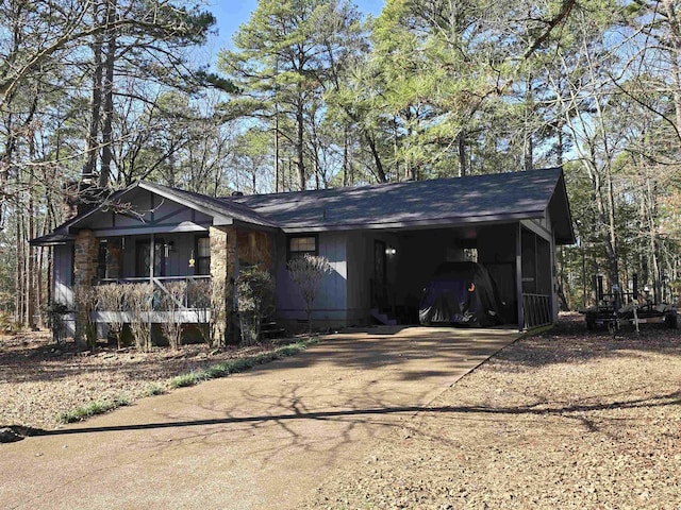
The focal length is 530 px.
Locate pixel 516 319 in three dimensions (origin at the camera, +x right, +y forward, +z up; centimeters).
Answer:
(504, 1530, -184)

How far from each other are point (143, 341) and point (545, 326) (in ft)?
32.7

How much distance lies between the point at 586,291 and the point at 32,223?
2812cm

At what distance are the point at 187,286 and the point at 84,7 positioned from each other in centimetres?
578

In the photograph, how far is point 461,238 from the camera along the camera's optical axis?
55.6 feet

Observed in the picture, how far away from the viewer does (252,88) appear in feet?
78.9

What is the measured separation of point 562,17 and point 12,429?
22.1 ft

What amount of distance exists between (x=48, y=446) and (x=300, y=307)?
8821 millimetres

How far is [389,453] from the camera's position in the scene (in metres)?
4.16

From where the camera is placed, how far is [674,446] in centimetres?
411

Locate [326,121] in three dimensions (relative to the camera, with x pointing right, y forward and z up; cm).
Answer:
(-68, 2528, 632)

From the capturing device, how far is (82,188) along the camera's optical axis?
38.7 ft

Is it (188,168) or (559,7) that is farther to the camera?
(188,168)

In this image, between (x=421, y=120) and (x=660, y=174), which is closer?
(x=660, y=174)

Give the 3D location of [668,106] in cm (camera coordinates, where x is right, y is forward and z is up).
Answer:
(849, 1383, 384)

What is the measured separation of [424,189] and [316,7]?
13535mm

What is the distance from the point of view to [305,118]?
93.0 feet

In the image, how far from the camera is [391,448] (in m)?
4.26

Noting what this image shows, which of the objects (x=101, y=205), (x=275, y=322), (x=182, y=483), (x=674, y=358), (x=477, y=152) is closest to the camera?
(x=182, y=483)

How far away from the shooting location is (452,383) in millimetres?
6605

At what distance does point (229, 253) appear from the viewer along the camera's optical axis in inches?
455

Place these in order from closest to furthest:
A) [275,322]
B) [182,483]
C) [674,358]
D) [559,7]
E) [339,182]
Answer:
[182,483] → [559,7] → [674,358] → [275,322] → [339,182]

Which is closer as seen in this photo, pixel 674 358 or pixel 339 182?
pixel 674 358
